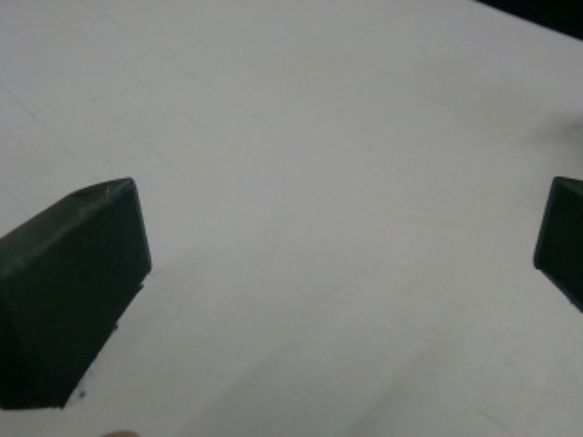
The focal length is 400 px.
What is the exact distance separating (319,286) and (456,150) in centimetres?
13.6

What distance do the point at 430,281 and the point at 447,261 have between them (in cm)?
1.6

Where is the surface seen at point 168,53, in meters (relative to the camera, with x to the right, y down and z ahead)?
(-0.082, -0.111, 0.273)

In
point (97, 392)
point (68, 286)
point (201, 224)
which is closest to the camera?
point (68, 286)

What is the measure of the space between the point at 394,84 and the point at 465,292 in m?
0.179

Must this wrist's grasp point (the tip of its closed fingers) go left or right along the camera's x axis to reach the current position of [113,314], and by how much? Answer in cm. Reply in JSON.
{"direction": "left", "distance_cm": 4.6}

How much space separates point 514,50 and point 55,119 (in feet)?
1.305

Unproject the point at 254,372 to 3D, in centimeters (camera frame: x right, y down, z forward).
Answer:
(-1.2, 4.9, 12.8)

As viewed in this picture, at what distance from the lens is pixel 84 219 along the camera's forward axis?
6.9cm

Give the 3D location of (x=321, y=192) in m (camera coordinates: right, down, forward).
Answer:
(0.015, -0.013, 0.191)

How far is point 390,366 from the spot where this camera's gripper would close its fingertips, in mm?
65

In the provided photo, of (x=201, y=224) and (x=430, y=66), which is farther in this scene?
(x=430, y=66)

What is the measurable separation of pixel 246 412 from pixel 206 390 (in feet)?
0.046

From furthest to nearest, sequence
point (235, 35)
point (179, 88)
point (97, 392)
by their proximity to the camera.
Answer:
point (235, 35) → point (179, 88) → point (97, 392)

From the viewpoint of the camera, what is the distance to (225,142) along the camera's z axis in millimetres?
210

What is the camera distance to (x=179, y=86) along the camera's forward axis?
24.5cm

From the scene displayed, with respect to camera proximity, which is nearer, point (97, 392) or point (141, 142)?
point (97, 392)

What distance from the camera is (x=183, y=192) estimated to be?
0.182 m

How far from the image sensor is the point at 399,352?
13.7 cm

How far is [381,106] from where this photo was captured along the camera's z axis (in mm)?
257

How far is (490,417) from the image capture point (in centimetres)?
12.4

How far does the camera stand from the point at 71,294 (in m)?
0.065

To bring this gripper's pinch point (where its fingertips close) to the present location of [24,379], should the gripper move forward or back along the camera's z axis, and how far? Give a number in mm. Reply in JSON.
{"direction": "back", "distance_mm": 49}

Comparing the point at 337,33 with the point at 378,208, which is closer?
the point at 378,208

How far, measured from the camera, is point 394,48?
333 mm

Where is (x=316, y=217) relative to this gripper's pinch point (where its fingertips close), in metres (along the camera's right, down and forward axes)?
(-0.002, 0.004, 0.072)

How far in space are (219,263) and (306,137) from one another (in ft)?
0.320
